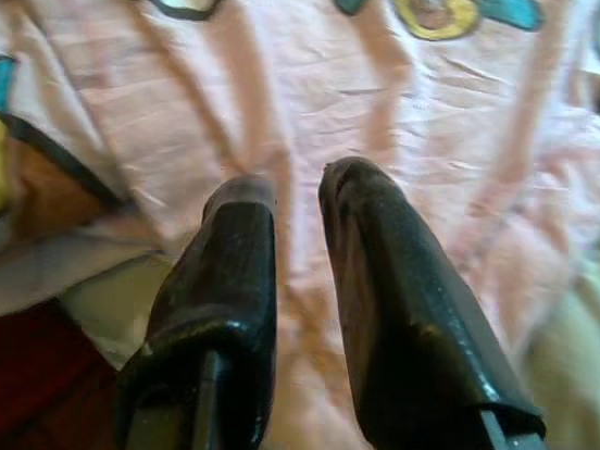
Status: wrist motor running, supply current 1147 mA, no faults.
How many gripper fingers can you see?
There are two gripper fingers in view.

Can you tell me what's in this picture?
A gripper with two dark, shiny fingers is poised over a wrinkled pale pink cloth with colourful printed or painted shapes on it.

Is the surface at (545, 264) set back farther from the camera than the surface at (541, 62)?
no

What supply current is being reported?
1147 mA

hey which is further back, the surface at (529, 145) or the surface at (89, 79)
the surface at (529, 145)

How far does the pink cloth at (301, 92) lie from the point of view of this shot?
242 mm

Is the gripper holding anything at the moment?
No, nothing is held between its fingers.

